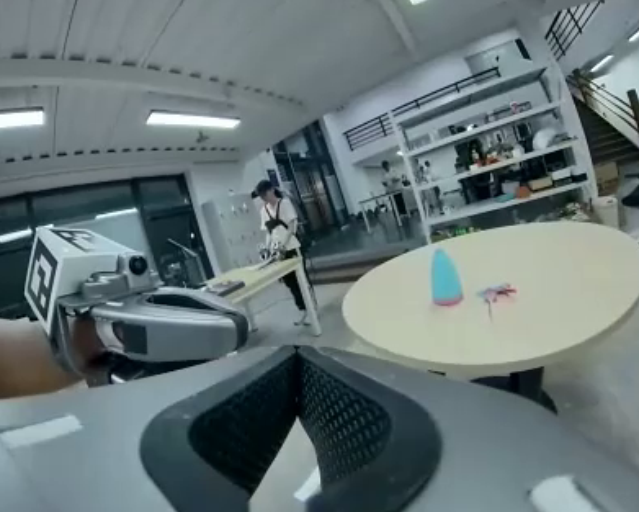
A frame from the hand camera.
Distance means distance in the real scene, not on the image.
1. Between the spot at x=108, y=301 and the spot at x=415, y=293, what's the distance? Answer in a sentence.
The distance is about 2.6 feet.
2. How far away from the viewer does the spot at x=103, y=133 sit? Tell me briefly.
7.3 feet.
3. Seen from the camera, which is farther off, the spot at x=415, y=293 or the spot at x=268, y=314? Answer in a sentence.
I think the spot at x=268, y=314.
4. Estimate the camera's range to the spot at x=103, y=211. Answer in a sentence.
I'd estimate 9.9 feet.
